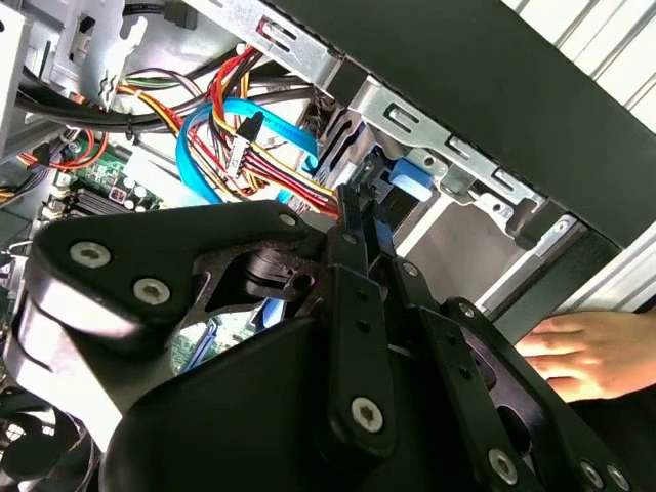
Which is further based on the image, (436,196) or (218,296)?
(436,196)

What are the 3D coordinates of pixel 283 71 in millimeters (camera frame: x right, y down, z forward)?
(-24, -95, 221)

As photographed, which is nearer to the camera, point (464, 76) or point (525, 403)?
point (525, 403)

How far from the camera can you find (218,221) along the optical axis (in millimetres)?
96

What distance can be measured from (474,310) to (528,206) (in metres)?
0.06

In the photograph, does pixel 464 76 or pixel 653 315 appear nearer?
pixel 464 76

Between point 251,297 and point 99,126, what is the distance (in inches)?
7.36

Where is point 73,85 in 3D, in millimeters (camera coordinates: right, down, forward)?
(-145, -90, 229)

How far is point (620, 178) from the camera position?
14.4cm

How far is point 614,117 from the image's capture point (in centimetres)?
13.3

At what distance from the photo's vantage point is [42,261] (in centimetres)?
6.5

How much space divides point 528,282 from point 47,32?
317 millimetres

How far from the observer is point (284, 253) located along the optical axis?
4.29 inches

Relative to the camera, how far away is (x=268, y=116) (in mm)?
191

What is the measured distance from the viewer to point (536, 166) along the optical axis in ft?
0.46

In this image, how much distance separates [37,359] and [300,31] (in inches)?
4.24

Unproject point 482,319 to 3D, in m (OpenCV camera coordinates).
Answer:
(0.047, 0.023, 0.121)

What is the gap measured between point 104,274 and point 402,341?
0.07m

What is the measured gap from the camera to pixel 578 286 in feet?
0.55

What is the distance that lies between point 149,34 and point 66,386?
0.27 metres

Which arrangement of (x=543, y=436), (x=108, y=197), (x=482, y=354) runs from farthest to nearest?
(x=108, y=197) → (x=482, y=354) → (x=543, y=436)

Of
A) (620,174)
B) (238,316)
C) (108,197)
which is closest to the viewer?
(620,174)

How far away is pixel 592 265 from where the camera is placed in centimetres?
16.2
